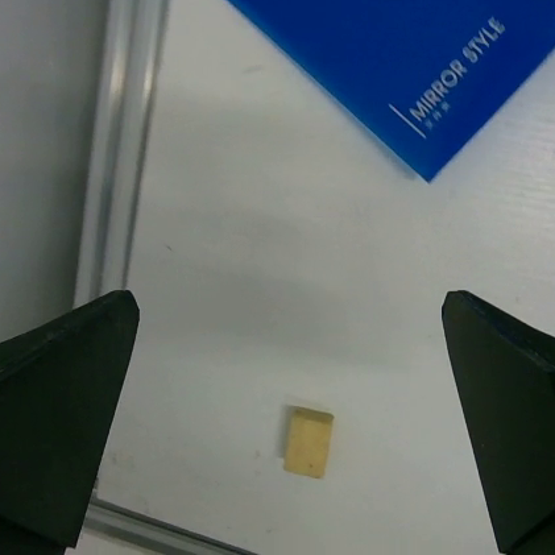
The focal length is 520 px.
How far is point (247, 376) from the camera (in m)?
0.284
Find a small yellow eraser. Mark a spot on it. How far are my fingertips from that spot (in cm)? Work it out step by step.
Where the fingertips would meet: pixel (287, 302), depth ≈ 14.9 cm
Small yellow eraser: pixel (309, 442), depth ≈ 26.9 cm
Ahead = object depth − fingertip depth = 26.9 − 14.9 = 12.0 cm
Right of the fingertips ≈ 0.6 cm
Down from the fingertips ≈ 8.7 cm
Total distance = √(ahead² + right² + down²) = √(12.0² + 0.6² + 8.7²) = 14.8 cm
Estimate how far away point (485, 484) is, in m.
0.117
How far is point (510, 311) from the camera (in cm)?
25.0
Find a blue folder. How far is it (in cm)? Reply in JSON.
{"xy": [419, 21], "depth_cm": 22.7}
